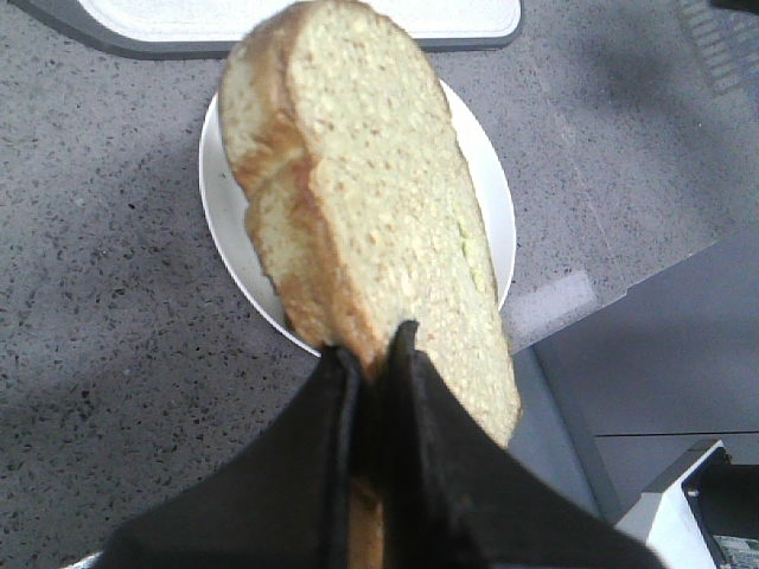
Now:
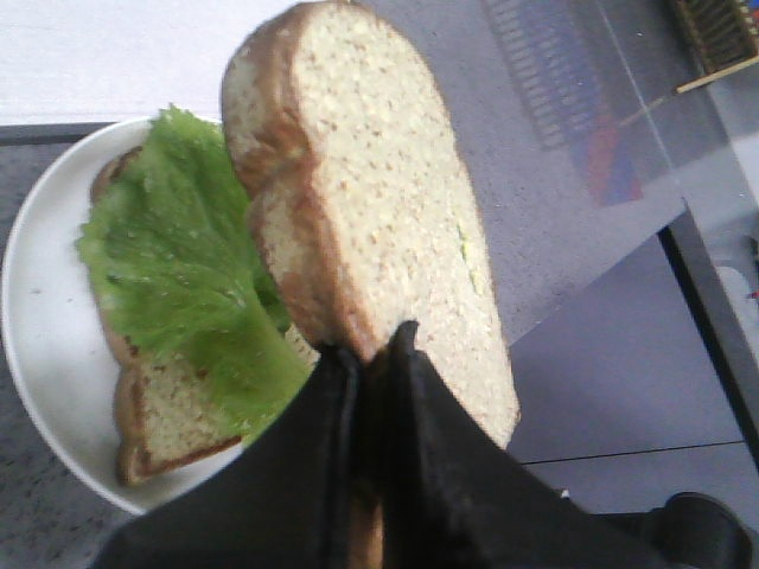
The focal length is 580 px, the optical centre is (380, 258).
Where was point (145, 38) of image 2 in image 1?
out of view
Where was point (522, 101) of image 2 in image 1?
[684, 23]
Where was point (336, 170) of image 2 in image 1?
moved
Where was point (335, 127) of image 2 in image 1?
moved
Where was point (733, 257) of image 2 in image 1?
out of view
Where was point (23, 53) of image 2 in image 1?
out of view
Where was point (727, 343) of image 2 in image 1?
out of view
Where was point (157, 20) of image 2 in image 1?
out of view
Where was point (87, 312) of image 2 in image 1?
hidden
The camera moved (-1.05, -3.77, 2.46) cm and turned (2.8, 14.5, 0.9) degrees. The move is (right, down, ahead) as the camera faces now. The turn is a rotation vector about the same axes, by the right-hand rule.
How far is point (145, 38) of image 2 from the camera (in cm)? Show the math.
Same point in image 1: out of view, so can't triangulate
Estimated depth ≈ 29.6 cm
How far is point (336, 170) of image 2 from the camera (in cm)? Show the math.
Same point in image 1: it moved, so can't triangulate
Estimated depth ≈ 11.7 cm
